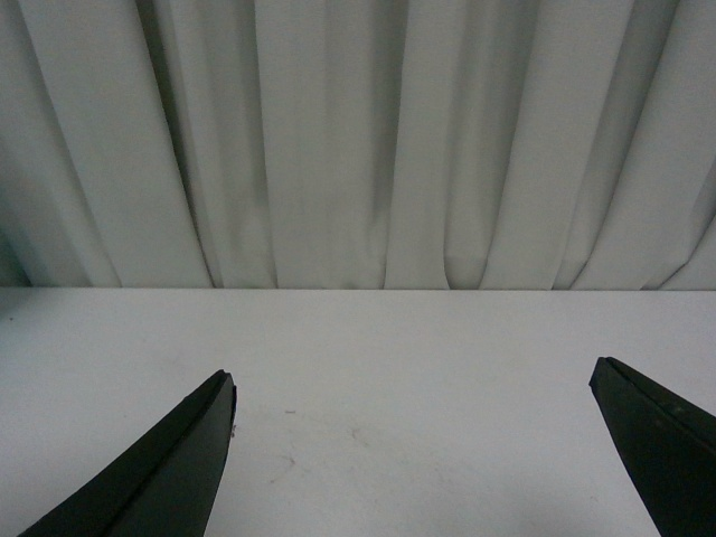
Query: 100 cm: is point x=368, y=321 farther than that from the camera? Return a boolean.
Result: False
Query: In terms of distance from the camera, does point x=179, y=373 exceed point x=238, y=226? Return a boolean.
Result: False
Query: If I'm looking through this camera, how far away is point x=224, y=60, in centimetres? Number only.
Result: 43.7
